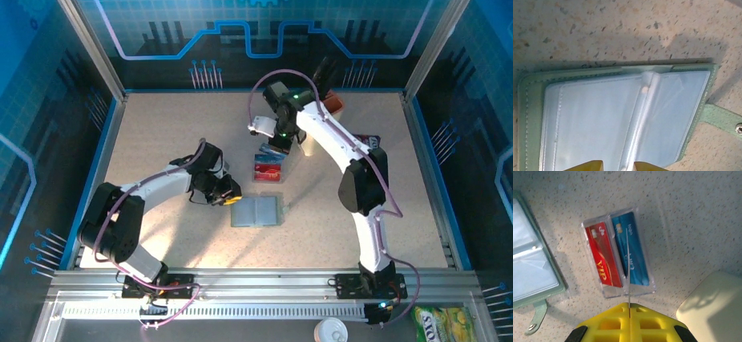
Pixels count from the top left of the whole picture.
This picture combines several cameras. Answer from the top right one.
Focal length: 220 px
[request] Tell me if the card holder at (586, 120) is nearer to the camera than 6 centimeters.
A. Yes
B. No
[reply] B. No
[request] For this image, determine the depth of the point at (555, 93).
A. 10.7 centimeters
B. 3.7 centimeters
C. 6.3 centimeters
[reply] A. 10.7 centimeters
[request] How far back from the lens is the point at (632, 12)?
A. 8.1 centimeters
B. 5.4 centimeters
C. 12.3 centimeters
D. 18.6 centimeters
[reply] C. 12.3 centimeters
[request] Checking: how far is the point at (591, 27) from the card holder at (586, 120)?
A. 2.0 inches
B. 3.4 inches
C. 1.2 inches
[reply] A. 2.0 inches
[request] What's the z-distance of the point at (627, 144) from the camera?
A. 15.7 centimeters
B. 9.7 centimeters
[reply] A. 15.7 centimeters
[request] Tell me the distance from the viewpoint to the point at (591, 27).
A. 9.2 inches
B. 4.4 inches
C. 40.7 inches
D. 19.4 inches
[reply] B. 4.4 inches
